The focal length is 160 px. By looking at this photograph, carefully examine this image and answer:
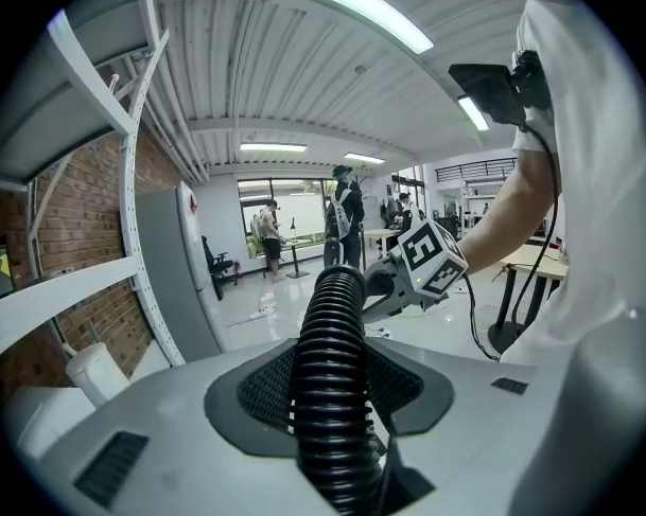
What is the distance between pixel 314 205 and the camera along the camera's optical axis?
4788 mm

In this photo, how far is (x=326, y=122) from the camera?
7.876 feet

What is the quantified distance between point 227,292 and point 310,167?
154.80 inches

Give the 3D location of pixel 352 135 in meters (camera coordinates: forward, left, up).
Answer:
(2.817, -0.600, 2.548)

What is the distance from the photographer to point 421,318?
151.9 cm

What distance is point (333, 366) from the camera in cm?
8.6

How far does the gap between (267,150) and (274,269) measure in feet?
8.83

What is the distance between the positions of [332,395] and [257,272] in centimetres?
421.6

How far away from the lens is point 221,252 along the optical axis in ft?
11.53

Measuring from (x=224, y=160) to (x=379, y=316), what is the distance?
441.4 centimetres

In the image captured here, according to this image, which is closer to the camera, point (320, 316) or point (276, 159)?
point (320, 316)

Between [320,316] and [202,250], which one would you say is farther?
[202,250]

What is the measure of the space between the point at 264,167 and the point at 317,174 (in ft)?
5.34

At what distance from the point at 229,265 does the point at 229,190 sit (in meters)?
1.87

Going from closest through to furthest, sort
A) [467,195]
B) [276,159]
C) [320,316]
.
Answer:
[320,316] < [467,195] < [276,159]

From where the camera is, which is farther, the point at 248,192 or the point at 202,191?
the point at 248,192

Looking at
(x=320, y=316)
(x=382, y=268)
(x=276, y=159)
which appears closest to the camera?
(x=320, y=316)

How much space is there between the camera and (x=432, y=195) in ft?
16.72

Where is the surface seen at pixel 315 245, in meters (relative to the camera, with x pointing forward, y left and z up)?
(4.677, 0.218, 0.375)

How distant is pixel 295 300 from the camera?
2.24 meters

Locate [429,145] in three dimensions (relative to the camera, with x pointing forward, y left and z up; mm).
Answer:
(3213, -2741, 2956)

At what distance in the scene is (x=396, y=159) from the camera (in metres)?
4.05

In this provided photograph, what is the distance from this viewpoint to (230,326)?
1.68 m
